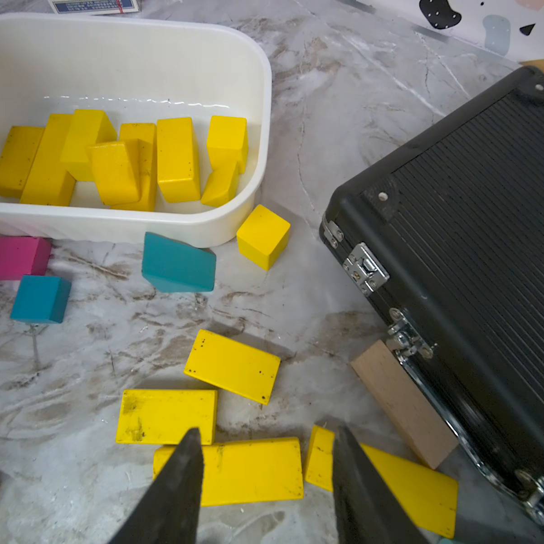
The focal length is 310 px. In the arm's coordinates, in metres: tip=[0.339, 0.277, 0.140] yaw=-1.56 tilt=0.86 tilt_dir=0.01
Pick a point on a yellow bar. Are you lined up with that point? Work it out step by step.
Yellow bar: at (254, 471)
Going straight down, the gripper lands at: (270, 425)
Gap right in the image ~ -0.009 m
Gap up in the image ~ -0.023 m
Image right, in the arm's axes = (cos(yaw), sin(yaw)) = (cos(-1.56), sin(-1.56)) = (0.011, -1.000)
Image up, in the arm's axes = (-sin(yaw), cos(yaw)) = (1.000, 0.011)
Move = gap right * image right + gap up * image up = -0.009 * (0.011, -1.000) + (-0.023) * (1.000, 0.011) = (-0.023, 0.009) m
Goal = tip + move = (0.339, 0.277) + (-0.023, 0.009) = (0.316, 0.286) m
Distance to move = sqrt((-0.023)**2 + 0.009**2) = 0.025 m
Lined up (within 0.02 m)? 0.025 >= 0.02, so no
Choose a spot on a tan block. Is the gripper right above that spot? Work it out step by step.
Tan block: at (399, 400)
Going straight down, the gripper lands at: (270, 425)
Gap right in the image ~ 0.085 m
Gap up in the image ~ 0.015 m
Image right, in the arm's axes = (cos(yaw), sin(yaw)) = (cos(-1.56), sin(-1.56)) = (0.011, -1.000)
Image up, in the arm's axes = (-sin(yaw), cos(yaw)) = (1.000, 0.011)
Move = gap right * image right + gap up * image up = 0.085 * (0.011, -1.000) + 0.015 * (1.000, 0.011) = (0.016, -0.085) m
Goal = tip + move = (0.339, 0.277) + (0.016, -0.085) = (0.355, 0.192) m
Distance to move = sqrt(0.016**2 + (-0.085)**2) = 0.086 m
Lined up (within 0.02 m)? 0.086 >= 0.02, so no
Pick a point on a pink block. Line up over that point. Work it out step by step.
Pink block: at (0, 257)
Going straight down, the gripper lands at: (270, 425)
Gap right in the image ~ -0.201 m
Gap up in the image ~ 0.105 m
Image right, in the arm's axes = (cos(yaw), sin(yaw)) = (cos(-1.56), sin(-1.56)) = (0.011, -1.000)
Image up, in the arm's axes = (-sin(yaw), cos(yaw)) = (1.000, 0.011)
Move = gap right * image right + gap up * image up = -0.201 * (0.011, -1.000) + 0.105 * (1.000, 0.011) = (0.103, 0.202) m
Goal = tip + move = (0.339, 0.277) + (0.103, 0.202) = (0.442, 0.479) m
Distance to move = sqrt(0.103**2 + 0.202**2) = 0.227 m
Already lined up (within 0.02 m)? 0.227 >= 0.02, so no
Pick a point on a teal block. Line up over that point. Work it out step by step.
Teal block: at (178, 261)
Going straight down, the gripper lands at: (270, 425)
Gap right in the image ~ -0.066 m
Gap up in the image ~ 0.101 m
Image right, in the arm's axes = (cos(yaw), sin(yaw)) = (cos(-1.56), sin(-1.56)) = (0.011, -1.000)
Image up, in the arm's axes = (-sin(yaw), cos(yaw)) = (1.000, 0.011)
Move = gap right * image right + gap up * image up = -0.066 * (0.011, -1.000) + 0.101 * (1.000, 0.011) = (0.100, 0.067) m
Goal = tip + move = (0.339, 0.277) + (0.100, 0.067) = (0.439, 0.344) m
Distance to move = sqrt(0.100**2 + 0.067**2) = 0.120 m
Already lined up (within 0.02 m)? 0.120 >= 0.02, so no
